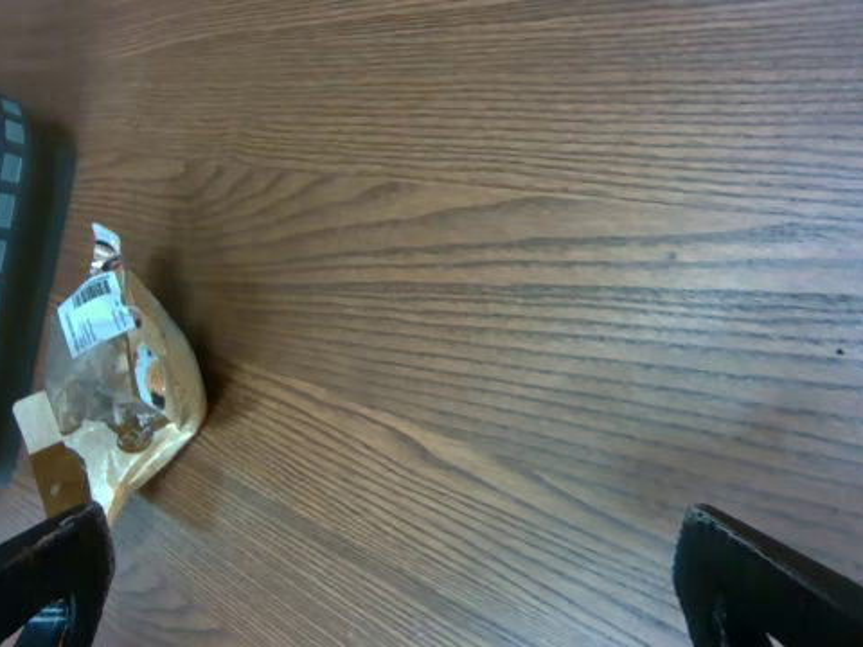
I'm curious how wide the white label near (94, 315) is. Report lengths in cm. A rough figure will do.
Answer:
I'd estimate 4 cm.
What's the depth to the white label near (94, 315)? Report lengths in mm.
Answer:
Somewhere near 348 mm.
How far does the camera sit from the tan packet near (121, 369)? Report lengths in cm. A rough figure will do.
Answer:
Maybe 35 cm.
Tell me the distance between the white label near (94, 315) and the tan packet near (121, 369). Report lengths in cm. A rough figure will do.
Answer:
About 4 cm apart.
